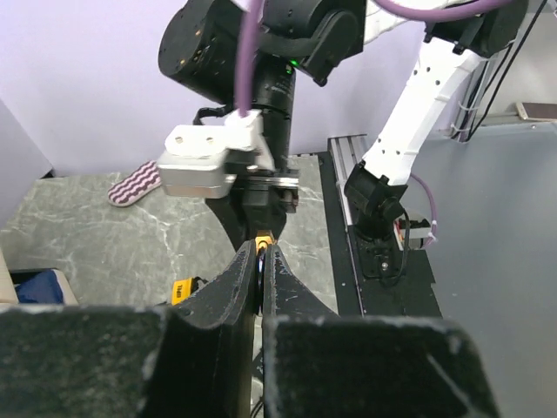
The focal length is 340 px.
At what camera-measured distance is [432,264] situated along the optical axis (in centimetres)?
57.1

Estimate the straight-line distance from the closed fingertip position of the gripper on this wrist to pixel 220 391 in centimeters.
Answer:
8.8

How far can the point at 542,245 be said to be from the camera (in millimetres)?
575

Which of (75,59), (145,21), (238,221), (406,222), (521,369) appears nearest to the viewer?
(238,221)

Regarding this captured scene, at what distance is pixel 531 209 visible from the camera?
2.055 feet

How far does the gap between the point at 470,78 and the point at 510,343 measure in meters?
0.513

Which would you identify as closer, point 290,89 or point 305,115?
point 290,89

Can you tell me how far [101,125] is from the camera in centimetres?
78.8

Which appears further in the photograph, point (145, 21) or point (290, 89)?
point (145, 21)

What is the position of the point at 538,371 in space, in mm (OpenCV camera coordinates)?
(346, 212, 448)

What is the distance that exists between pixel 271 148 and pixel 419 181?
1.683 ft

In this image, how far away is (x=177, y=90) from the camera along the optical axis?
2.381ft

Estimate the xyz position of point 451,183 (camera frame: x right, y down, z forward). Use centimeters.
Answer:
(35.4, -5.7, 69.0)

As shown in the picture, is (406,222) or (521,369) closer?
(521,369)

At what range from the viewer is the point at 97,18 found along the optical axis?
0.618 meters

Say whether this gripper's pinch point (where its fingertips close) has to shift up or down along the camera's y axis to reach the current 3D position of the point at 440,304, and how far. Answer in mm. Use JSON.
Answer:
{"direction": "down", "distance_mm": 126}

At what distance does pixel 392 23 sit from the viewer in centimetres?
32.6

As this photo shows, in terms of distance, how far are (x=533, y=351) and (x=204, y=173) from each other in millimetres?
524

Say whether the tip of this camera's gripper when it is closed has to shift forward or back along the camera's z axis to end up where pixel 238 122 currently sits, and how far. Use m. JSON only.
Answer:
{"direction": "forward", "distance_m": 0.060}

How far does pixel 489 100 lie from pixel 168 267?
758mm

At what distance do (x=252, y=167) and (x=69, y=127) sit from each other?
2.429ft

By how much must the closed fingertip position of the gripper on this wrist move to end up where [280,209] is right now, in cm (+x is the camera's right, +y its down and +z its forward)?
(0.9, -1.9, 14.4)

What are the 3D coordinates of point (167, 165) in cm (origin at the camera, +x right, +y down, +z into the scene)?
(-6.3, -2.6, 19.5)

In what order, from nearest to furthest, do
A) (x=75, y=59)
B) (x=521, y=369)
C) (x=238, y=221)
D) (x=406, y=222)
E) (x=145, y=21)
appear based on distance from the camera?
(x=238, y=221)
(x=521, y=369)
(x=406, y=222)
(x=145, y=21)
(x=75, y=59)

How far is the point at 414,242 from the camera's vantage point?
1.973ft

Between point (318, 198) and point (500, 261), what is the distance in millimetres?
338

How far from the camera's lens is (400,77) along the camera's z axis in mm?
717
